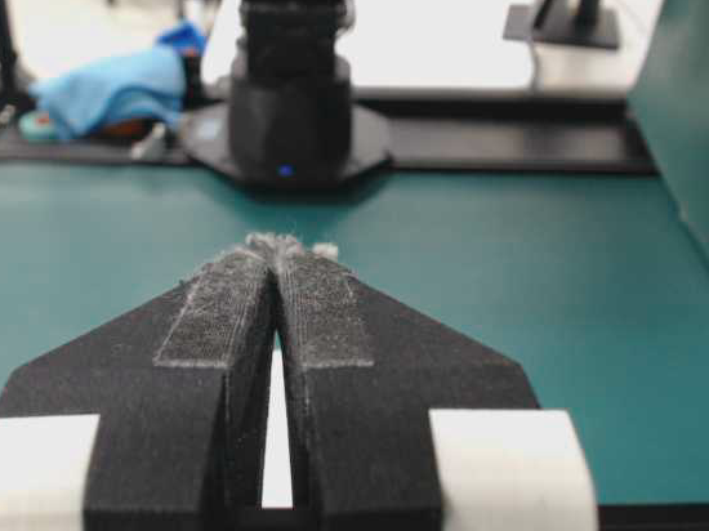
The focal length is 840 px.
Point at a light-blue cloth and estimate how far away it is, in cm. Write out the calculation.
Location: (117, 89)
Endpoints: (38, 101), (185, 84)
Apparent size = √((185 - 38)² + (101 - 84)²) = 148 px
Real size ≈ 15.6 cm
Depth = focal length × real size / apparent size = 840 × 15.6 / 148 = 88.5 cm
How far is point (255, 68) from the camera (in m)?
0.742
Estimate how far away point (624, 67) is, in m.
1.040
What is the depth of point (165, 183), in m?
0.808
